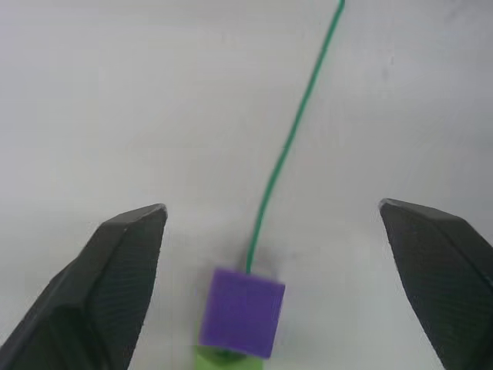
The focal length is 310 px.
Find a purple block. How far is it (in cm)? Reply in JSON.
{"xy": [243, 302], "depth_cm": 11.6}
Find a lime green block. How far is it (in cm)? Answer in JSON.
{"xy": [209, 358], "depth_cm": 11.6}
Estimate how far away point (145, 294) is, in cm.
7.4
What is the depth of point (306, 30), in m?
0.17
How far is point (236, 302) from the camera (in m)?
0.12
